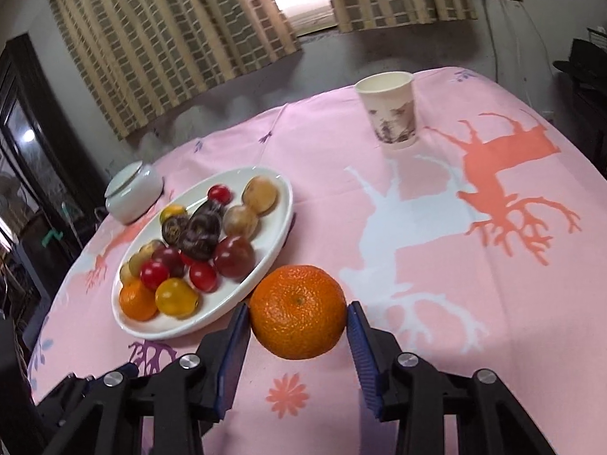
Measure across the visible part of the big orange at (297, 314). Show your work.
Actual span ~ 4.3 cm
Opposite edges: (297, 265), (297, 359)
Apparent span = 359 - 265 = 94 px
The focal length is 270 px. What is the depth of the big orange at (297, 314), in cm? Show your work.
Depth = focal length * actual span / apparent span = 270 * 4.3 / 94 = 12.4 cm
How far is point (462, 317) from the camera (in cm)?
15.3
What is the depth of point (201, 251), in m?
0.242
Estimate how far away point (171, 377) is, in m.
0.064
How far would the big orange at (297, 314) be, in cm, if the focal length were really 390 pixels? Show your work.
Depth = focal length * actual span / apparent span = 390 * 4.3 / 94 = 17.8 cm
